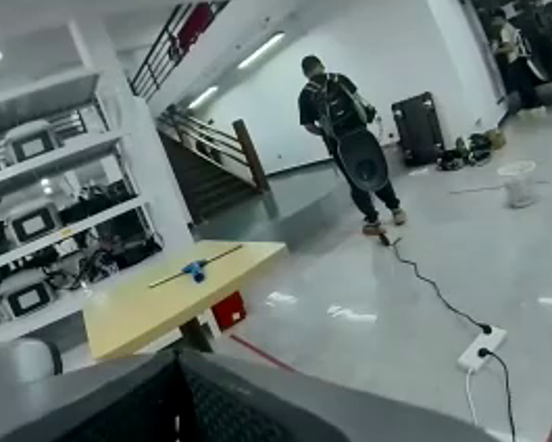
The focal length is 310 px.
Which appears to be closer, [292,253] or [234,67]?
[292,253]

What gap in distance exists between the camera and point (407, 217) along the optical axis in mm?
2942

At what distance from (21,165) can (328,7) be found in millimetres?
4813

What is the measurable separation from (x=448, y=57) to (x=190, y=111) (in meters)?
5.117

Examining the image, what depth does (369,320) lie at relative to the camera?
172.7cm

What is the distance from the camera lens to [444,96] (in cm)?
393.8

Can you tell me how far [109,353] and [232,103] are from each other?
6437 millimetres

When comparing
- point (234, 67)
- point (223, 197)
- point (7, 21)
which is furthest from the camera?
point (234, 67)

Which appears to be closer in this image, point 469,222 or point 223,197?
point 469,222

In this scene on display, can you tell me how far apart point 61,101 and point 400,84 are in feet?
13.824

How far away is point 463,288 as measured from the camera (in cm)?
169.2

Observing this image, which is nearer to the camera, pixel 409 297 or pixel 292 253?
pixel 409 297

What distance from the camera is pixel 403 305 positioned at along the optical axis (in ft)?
5.761

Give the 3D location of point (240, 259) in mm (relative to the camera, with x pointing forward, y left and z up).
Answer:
(992, 108, -122)

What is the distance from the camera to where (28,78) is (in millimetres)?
3457

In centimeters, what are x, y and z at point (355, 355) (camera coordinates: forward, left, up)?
(149.4, -39.2, -62.8)

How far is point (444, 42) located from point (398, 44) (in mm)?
615

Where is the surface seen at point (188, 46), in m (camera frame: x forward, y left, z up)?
(5.396, 1.535, 3.372)

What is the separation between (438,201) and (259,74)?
4195 mm

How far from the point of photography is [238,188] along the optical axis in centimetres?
532.2

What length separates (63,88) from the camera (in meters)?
1.515

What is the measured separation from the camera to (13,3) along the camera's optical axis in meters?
1.504

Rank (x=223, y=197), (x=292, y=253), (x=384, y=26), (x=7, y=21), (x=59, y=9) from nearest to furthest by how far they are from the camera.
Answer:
(x=7, y=21), (x=59, y=9), (x=292, y=253), (x=384, y=26), (x=223, y=197)
